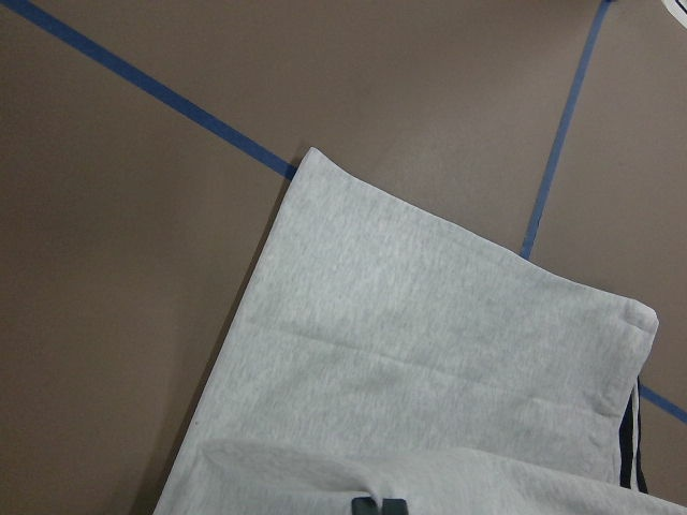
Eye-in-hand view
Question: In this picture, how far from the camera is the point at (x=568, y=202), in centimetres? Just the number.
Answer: 43

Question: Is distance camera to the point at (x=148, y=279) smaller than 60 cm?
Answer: Yes

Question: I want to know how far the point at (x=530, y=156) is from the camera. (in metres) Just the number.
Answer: 0.42

